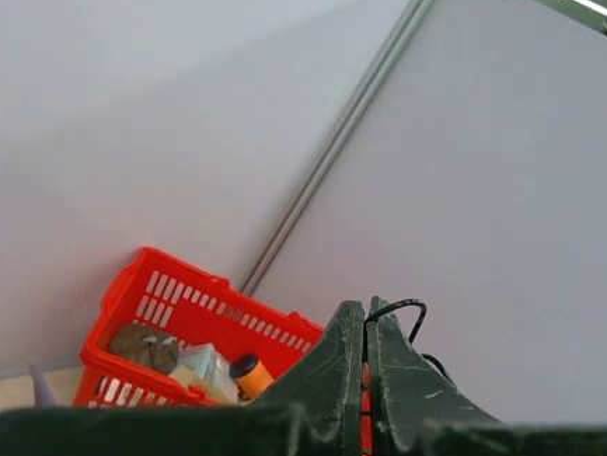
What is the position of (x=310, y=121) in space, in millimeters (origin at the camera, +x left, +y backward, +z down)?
(-15, -1036, -199)

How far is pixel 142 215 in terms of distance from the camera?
90.3 centimetres

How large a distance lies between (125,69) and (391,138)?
0.509m

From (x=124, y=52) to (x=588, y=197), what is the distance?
2.341 ft

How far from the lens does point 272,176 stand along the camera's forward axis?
1059 millimetres

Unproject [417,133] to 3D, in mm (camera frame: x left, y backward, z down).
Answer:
(-214, -1019, -177)

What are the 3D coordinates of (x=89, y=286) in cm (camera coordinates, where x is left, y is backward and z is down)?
(34.4, -92.2, 9.6)

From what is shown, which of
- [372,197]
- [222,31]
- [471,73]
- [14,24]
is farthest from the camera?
[372,197]

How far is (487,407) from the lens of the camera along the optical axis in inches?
35.81

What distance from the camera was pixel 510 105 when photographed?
0.922 meters

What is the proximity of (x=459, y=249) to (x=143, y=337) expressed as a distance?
1.840 ft

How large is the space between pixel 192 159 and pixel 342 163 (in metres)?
0.329

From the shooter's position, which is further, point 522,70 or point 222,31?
point 522,70

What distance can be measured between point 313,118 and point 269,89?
0.463 feet

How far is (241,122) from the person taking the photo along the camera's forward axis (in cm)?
92.4

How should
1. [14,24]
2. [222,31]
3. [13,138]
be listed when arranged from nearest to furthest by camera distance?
[14,24] → [13,138] → [222,31]

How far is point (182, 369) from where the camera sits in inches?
33.92

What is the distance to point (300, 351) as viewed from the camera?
102.9 centimetres

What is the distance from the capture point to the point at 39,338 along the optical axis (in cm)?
91.7

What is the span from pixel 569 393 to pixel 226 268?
68.9cm

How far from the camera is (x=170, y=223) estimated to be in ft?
3.138

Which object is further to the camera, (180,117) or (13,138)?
(180,117)

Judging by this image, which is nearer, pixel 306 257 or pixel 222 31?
pixel 222 31
